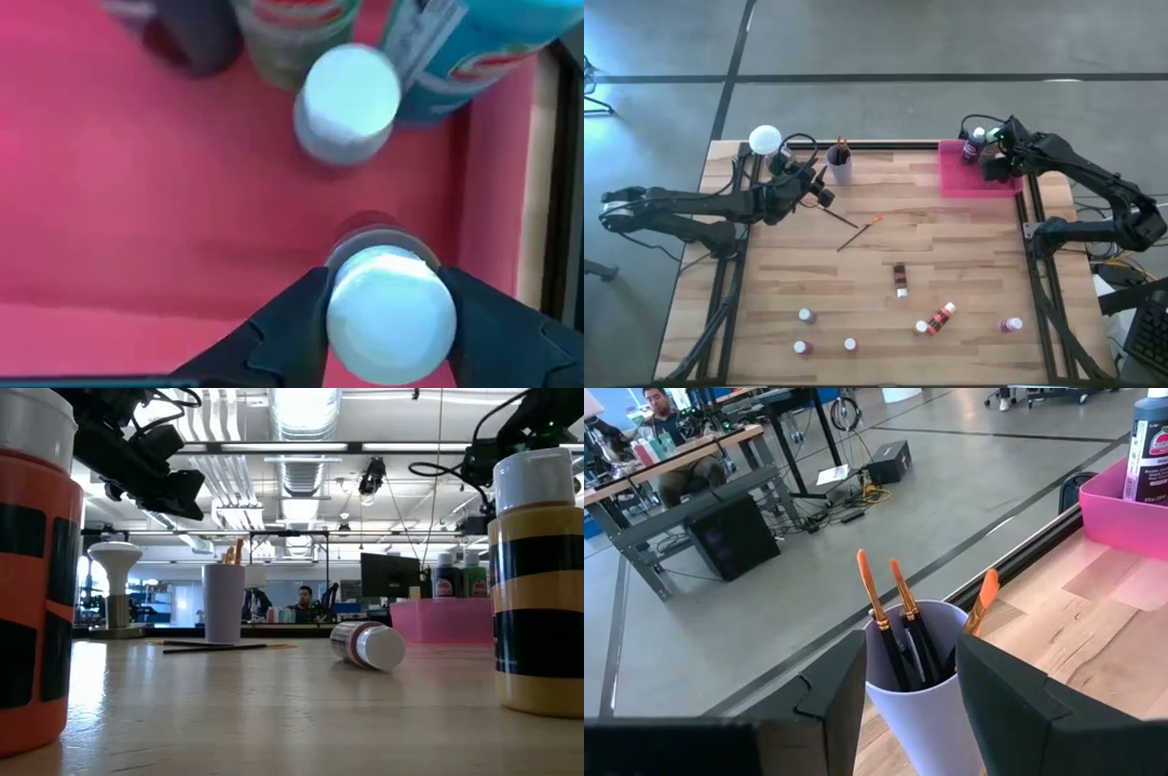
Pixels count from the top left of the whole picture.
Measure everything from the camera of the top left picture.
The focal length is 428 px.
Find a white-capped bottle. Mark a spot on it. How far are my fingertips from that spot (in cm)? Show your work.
Where the fingertips would meet: pixel (393, 287), depth ~ 10.9 cm
White-capped bottle: pixel (386, 310), depth ~ 8.7 cm
Forward = object depth - fingertip depth = 8.7 - 10.9 = -2.2 cm
Right of the fingertips ~ -0.4 cm
Down from the fingertips ~ 0.1 cm
Total distance = sqrt(forward**2 + right**2 + down**2) = sqrt((-2.2)**2 + (-0.4)**2 + 0.1**2) = 2.2 cm
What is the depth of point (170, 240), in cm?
20.9
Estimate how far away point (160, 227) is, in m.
0.208
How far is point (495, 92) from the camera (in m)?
0.188
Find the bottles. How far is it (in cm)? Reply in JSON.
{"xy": [343, 61], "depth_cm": 11.8}
